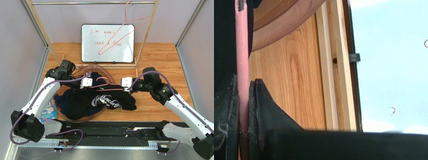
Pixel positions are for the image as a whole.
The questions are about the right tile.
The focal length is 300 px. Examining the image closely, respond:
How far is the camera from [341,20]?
47.7 centimetres

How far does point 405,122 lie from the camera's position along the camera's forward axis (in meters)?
0.51

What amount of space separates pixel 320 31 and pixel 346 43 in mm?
45

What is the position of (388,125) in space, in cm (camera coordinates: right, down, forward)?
(9.9, 6.8, 50.9)

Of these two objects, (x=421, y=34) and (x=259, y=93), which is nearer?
(x=259, y=93)

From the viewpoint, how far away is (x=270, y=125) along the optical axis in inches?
3.44

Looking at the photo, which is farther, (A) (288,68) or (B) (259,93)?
(A) (288,68)

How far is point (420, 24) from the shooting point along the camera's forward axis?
0.52 m

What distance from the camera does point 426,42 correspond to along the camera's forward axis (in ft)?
1.70

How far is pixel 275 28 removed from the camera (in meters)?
0.31

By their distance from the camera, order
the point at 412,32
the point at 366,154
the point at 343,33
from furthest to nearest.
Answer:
the point at 412,32 → the point at 343,33 → the point at 366,154

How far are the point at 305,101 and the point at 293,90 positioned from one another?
0.03 meters

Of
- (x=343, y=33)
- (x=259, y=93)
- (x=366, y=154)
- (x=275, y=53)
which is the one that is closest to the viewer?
(x=366, y=154)

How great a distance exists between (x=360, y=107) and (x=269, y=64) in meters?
0.17

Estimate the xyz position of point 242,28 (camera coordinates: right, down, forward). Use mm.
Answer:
(-30, -20, 110)

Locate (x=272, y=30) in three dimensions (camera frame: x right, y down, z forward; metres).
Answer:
(-0.050, -0.050, 0.303)

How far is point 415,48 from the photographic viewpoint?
0.52 meters

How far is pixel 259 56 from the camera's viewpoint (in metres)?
0.41

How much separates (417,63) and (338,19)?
14.4 centimetres

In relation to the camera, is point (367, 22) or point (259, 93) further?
point (367, 22)

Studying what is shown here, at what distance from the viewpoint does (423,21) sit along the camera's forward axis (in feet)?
1.70

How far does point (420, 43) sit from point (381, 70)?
0.07 meters

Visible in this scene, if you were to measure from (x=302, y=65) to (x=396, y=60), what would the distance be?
0.497ft
